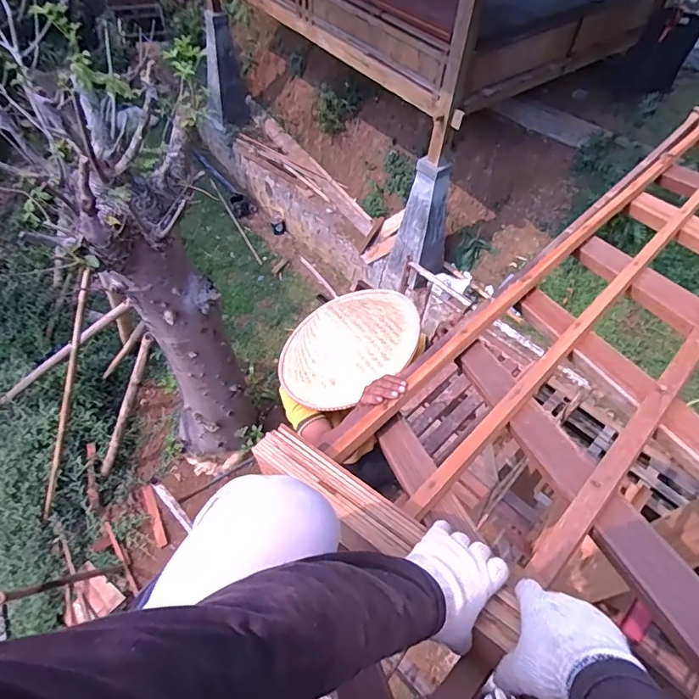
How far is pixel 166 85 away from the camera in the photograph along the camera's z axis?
2.469 meters

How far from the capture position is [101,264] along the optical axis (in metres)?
2.604

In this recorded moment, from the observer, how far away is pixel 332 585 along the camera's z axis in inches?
14.65

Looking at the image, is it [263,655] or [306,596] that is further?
[306,596]

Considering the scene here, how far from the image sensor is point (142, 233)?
2645 mm

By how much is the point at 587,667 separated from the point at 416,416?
2023 mm

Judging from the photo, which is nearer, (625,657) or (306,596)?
(306,596)

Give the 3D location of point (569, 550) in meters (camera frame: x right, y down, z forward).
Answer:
(0.298, 0.272, 0.647)

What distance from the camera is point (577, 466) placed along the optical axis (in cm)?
77.1

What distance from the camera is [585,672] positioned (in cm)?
39.2

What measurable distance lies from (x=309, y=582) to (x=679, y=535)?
191.4 cm

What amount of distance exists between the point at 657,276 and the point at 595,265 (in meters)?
0.160

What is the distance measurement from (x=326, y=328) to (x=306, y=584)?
3.183 feet

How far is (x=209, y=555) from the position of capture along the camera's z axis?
0.445 m

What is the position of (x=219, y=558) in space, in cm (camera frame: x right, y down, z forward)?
(-12.1, 19.4, 44.2)

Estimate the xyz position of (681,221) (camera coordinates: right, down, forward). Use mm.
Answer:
(877, -337, 1261)

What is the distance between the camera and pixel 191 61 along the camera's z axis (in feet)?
7.922

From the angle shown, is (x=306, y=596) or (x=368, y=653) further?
(x=368, y=653)

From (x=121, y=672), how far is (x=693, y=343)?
101.1 cm

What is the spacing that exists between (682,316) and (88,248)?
2.524 meters

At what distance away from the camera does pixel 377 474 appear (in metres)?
1.904

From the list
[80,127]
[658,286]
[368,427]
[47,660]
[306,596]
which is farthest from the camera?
[80,127]

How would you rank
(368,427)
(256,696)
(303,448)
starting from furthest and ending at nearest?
1. (368,427)
2. (303,448)
3. (256,696)
